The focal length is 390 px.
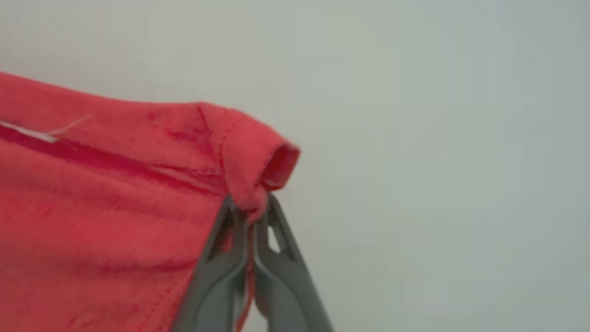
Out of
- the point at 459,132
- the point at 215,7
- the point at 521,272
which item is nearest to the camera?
the point at 215,7

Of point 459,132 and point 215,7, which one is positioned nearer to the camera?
point 215,7

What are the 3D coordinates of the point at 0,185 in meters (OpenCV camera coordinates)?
(-0.175, 0.011, 0.209)

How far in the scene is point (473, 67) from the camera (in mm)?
240

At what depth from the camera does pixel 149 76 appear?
23.1 cm

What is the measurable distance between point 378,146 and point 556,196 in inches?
5.10

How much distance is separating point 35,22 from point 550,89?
310 mm

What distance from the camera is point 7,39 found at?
0.715 feet

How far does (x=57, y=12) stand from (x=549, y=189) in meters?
0.333

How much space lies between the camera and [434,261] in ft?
0.983

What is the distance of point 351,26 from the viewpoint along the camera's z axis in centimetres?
22.6

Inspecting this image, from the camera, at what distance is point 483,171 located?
26.9 cm

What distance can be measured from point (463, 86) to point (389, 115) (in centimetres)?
4.5

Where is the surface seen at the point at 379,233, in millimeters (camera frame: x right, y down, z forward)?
(61, 49, 287)

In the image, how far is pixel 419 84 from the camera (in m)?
0.242

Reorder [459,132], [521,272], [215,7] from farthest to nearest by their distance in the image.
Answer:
[521,272] > [459,132] > [215,7]

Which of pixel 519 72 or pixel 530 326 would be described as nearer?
pixel 519 72

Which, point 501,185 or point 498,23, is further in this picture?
point 501,185

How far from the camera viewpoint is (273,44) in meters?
0.228

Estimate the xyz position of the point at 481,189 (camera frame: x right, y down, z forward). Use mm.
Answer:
(124, 16, 275)

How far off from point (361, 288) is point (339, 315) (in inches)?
1.35

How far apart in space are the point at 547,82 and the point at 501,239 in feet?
0.368

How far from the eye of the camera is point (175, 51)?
0.742 feet
